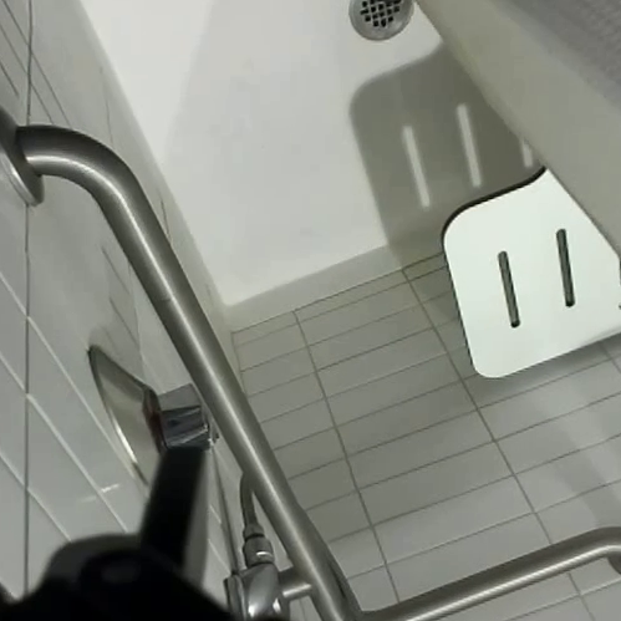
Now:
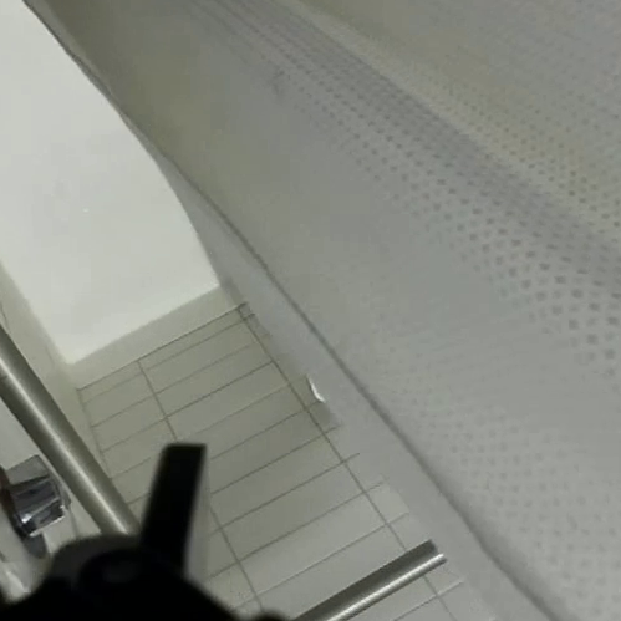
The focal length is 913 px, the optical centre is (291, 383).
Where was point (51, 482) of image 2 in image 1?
[201, 413]
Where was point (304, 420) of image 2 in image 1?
[458, 392]
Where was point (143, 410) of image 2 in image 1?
[294, 360]
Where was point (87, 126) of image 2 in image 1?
[275, 64]
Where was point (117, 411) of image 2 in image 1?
[268, 358]
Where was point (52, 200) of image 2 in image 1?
[230, 138]
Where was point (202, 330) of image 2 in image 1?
[362, 286]
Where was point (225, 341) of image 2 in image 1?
[387, 301]
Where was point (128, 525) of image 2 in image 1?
[270, 471]
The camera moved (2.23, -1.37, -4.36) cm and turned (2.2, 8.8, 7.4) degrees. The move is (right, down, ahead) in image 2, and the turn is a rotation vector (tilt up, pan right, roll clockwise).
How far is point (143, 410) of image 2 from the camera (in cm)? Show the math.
Match in image 1: (294, 360)
Lens distortion: small
With the camera's turn undone = (294, 360) rotated by (-2.2, -8.8, -7.4) degrees = (152, 404)
Disparity in x = 152 − 143 = 9 px, too small to triangulate
Depth by eye ≈ 176.2 cm
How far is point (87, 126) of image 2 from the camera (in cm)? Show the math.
Match in image 1: (275, 64)
Lens distortion: small
With the camera's turn undone = (275, 64) rotated by (-2.2, -8.8, -7.4) degrees = (95, 111)
Disparity in y = 111 − 126 = -15 px
Pixels from centre = 111 − 383 = -272 px
Depth = (focal length × move down − pixels from centre × move ahead) / disparity = (913 × (-1.37) − (-272) × (-4.36)) / (-15) = (-1250.81 − 1185.92) / (-15) = -2436.73 / (-15) = 162.4 cm
